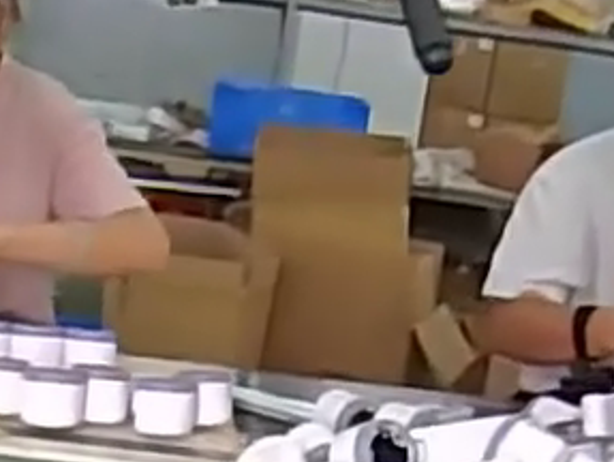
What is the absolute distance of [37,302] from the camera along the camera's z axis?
1.848m

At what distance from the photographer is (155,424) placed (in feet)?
4.416

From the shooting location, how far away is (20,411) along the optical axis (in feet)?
4.293

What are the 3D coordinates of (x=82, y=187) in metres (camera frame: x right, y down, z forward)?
(-0.285, -0.055, 1.754)

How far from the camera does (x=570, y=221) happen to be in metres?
1.935

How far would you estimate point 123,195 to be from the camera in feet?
5.834

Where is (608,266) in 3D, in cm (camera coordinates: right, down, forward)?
(41.5, 4.9, 192.2)

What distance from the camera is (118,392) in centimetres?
133.9

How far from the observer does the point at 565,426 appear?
138.2 cm

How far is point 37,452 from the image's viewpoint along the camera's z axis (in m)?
1.317

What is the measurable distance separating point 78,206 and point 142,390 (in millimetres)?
470

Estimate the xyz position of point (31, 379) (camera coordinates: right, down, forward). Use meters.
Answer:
(-0.263, 0.141, 1.306)

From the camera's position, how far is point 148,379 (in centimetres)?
134.9
